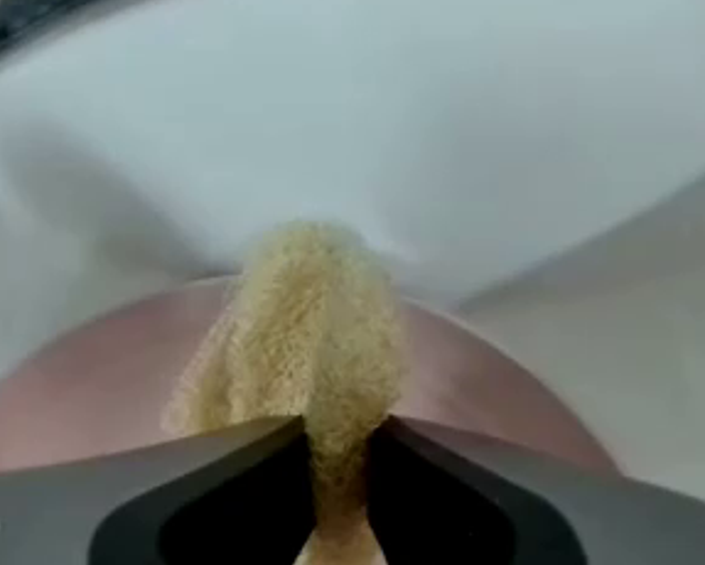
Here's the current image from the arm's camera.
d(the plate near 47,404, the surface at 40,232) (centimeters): 9.3
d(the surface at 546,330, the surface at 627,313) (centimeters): 3.0
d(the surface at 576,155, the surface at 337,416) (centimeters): 9.8
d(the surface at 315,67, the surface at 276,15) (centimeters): 1.7
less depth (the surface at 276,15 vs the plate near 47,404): surface at 276,15
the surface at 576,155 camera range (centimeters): 8.9
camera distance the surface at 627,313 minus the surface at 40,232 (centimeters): -4.8
